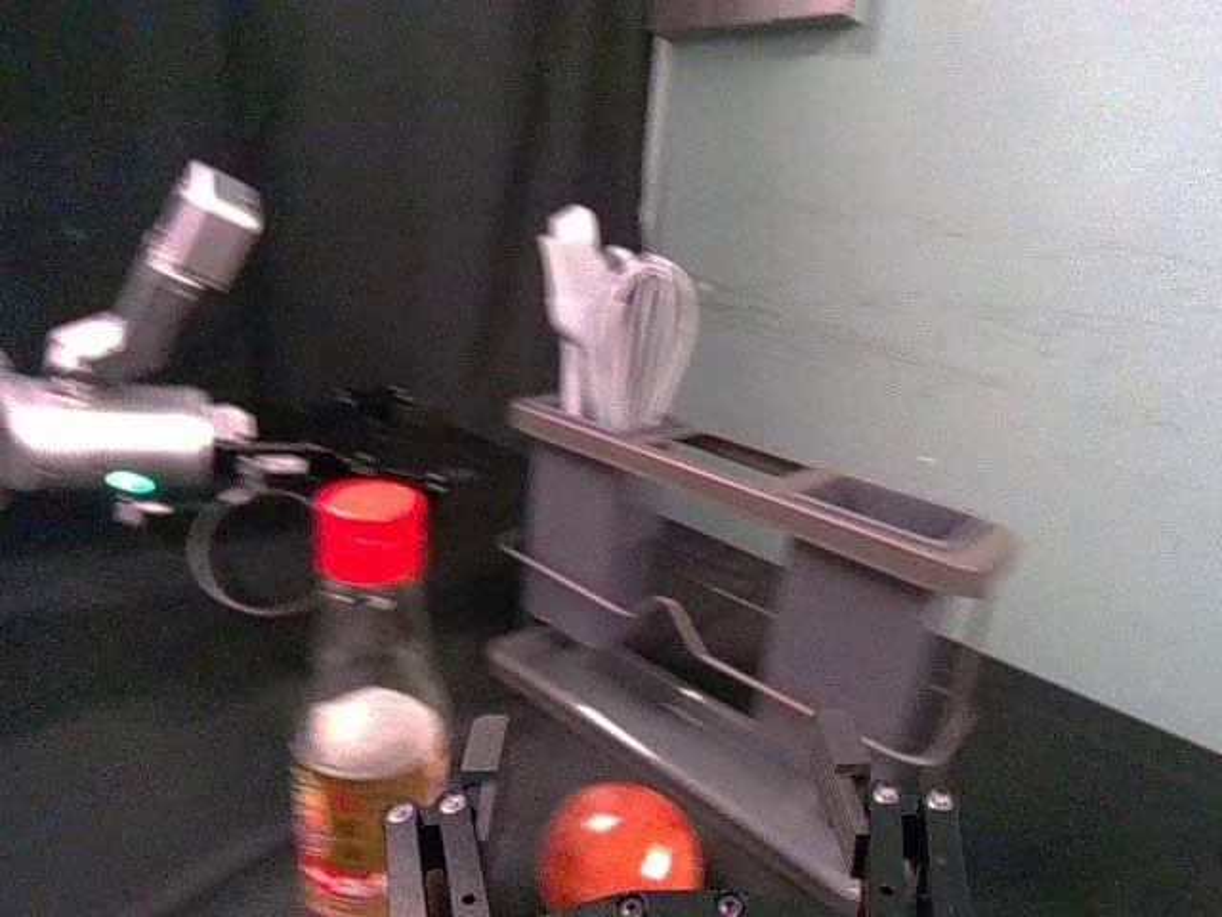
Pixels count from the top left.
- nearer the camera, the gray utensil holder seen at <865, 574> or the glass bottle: The glass bottle
